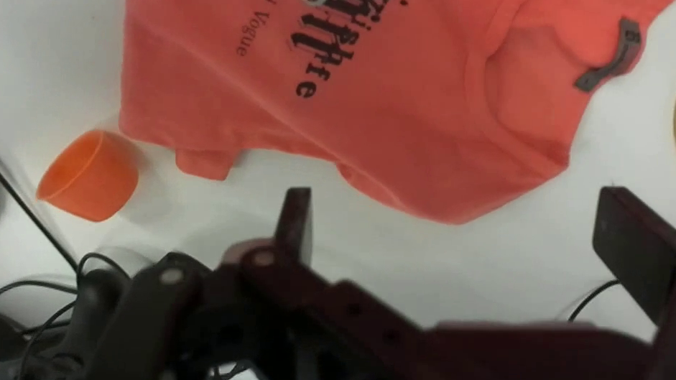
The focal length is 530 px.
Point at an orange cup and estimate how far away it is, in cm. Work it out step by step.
Pixel: (87, 185)
Opposite edges: (74, 214), (111, 134)
Size in the image = √((111 - 74)² + (214 - 134)²) = 88 px
True size ≈ 5.8 cm
Depth = focal length × true size / size in the image = 530 × 5.8 / 88 = 34.9 cm
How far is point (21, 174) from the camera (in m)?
0.393
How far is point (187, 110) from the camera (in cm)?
33.5
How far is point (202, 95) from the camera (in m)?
0.328
